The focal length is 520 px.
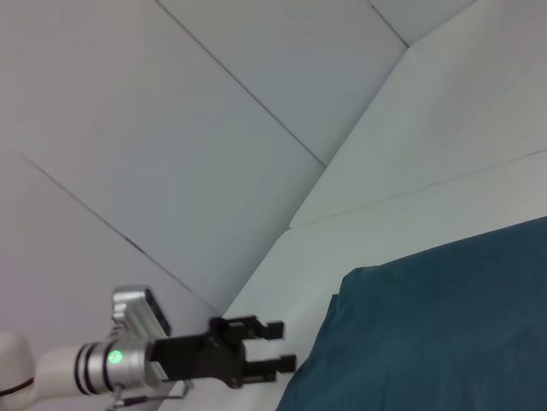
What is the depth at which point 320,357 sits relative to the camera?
561mm

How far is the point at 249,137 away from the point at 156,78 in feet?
0.727

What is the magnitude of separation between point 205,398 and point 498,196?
19.59 inches

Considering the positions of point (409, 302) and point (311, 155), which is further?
point (311, 155)

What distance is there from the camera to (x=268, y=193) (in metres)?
1.104

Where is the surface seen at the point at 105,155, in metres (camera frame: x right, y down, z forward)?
(-0.330, -0.099, 0.993)

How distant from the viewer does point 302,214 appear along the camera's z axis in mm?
1028

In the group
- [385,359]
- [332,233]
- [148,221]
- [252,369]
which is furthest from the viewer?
[148,221]

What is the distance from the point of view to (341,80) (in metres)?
1.209

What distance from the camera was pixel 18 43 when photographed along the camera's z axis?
3.159 ft

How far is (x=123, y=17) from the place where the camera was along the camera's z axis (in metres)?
1.039

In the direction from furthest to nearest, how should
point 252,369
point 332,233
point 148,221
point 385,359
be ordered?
point 148,221, point 332,233, point 252,369, point 385,359

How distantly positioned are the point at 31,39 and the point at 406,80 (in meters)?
0.754

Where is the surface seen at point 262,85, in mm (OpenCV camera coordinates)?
(-34, -267, 1132)

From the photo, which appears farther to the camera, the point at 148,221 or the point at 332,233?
the point at 148,221

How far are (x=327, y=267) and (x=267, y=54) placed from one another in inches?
23.10

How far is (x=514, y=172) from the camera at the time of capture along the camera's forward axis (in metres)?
0.548

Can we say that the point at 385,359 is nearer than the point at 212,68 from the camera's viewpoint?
Yes

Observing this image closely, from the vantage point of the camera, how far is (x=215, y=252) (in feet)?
3.431

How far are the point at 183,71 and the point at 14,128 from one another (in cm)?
33.7

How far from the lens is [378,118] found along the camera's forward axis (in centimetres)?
108.7

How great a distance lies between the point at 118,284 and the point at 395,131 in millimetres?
584

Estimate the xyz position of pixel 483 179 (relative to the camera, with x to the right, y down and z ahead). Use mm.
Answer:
(231, -32, 589)
